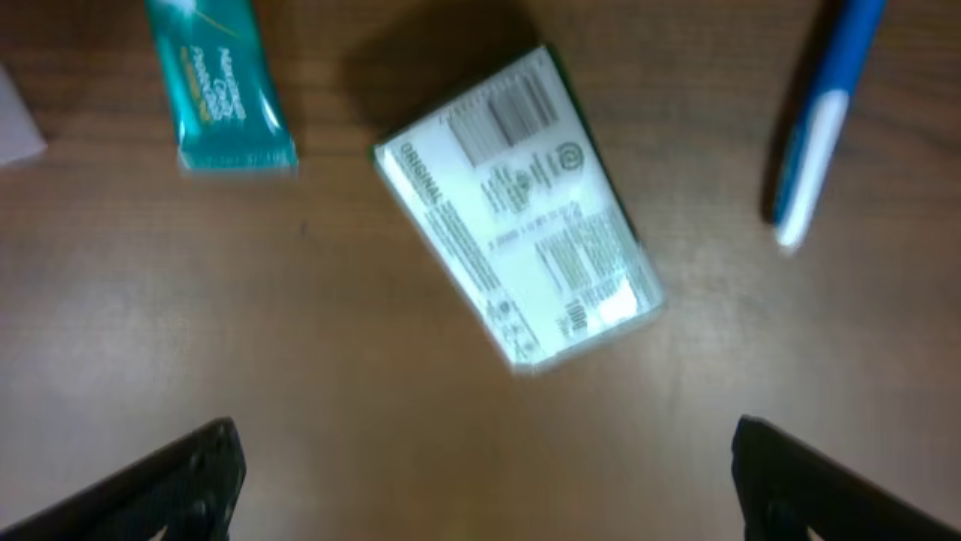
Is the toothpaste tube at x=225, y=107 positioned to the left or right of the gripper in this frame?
left

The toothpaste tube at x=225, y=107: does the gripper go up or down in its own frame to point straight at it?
up

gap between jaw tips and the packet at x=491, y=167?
0.071 m

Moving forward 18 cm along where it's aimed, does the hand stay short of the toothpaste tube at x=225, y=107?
no

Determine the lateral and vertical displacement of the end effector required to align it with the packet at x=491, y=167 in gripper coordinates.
right by 0.004 m, then up by 0.042 m

